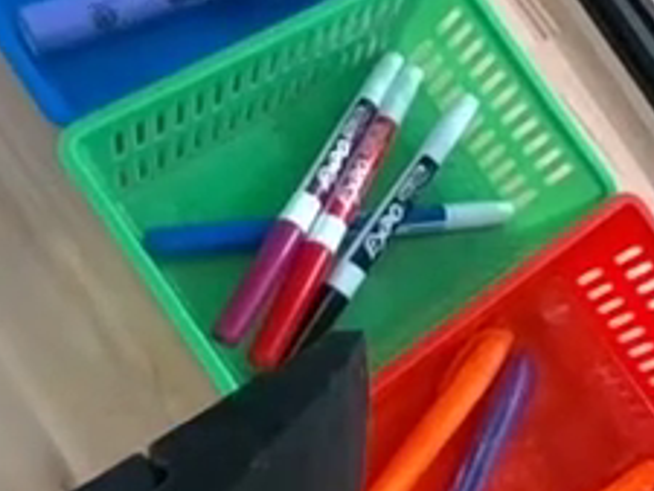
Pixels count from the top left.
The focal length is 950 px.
The camera is separated from the spot at <289, 332> by 0.319 m.
The distance between the lens and the red basket at <579, 451> is 0.354 m.
The distance separating the spot at <289, 332> and the green basket at <318, 161> is roughly 0.065 m.
From where the picture was taken, the green basket at <318, 161> is about 0.347 m away.
Seen from the camera, of the spot at <542, 62> and the spot at <332, 448> the further one is the spot at <542, 62>.
The estimated depth of the spot at <344, 30> from the camera is 0.341 m.
